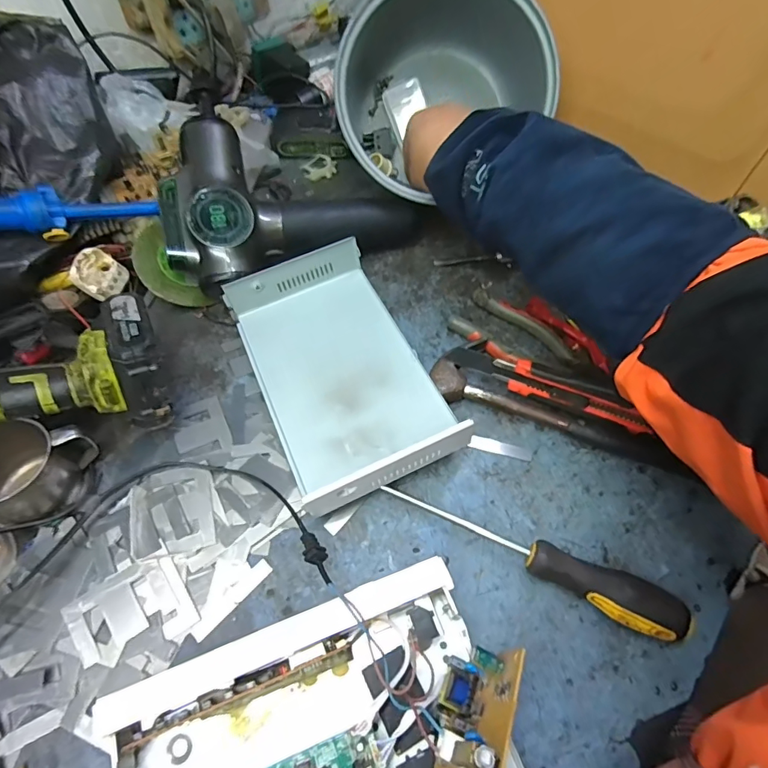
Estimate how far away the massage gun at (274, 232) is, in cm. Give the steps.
Opposite edges: (181, 126), (415, 236)
Real size: about 26.8 cm
Size in the image = sqrt((415 - 181)^2 + (236 - 126)^2) = 259 px
Focal length: about 470 px
Distance = focal length * real size / size in the image = 470 * 26.8 / 259 = 48.6 cm
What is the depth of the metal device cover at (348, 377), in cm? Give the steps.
Opposite edges: (307, 254), (393, 482)
Real size: about 21.4 cm
Size in the image = sqrt((393 - 307)^2 + (482 - 254)^2) = 244 px
Distance = focal length * real size / size in the image = 470 * 21.4 / 244 = 41.2 cm
